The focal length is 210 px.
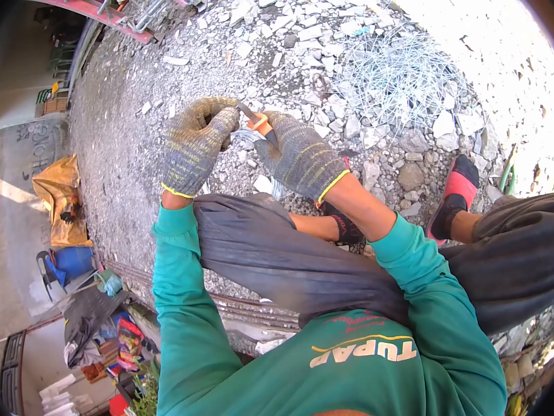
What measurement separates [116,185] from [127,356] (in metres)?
1.978

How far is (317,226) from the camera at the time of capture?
56.1cm

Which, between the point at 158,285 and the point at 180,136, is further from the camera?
the point at 158,285

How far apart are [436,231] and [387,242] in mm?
361

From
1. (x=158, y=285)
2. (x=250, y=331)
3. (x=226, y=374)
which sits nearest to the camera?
(x=226, y=374)

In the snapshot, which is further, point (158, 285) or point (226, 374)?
point (158, 285)

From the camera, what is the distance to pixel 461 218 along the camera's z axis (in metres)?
0.349

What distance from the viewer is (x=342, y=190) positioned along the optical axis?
0.844 feet

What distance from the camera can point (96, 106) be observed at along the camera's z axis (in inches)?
66.90

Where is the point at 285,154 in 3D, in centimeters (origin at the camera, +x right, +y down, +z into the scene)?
(1.1, -6.7, 26.5)

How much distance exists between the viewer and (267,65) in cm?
68.6

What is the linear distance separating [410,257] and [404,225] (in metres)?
0.047

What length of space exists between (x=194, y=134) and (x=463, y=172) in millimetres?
660

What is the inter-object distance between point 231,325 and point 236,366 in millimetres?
856

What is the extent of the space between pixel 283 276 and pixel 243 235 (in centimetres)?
10.1

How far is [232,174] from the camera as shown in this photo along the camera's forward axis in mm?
861

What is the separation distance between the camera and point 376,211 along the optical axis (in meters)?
0.258

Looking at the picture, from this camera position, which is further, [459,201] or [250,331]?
[250,331]

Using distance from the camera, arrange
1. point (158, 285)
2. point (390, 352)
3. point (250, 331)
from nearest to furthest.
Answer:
1. point (390, 352)
2. point (158, 285)
3. point (250, 331)

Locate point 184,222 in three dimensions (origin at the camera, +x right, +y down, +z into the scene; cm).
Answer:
(-13.2, 2.0, 28.4)

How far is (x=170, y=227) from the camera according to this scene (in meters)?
0.268

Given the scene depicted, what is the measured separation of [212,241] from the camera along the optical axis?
1.154 ft

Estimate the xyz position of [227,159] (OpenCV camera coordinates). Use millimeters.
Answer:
(-203, -201, 858)
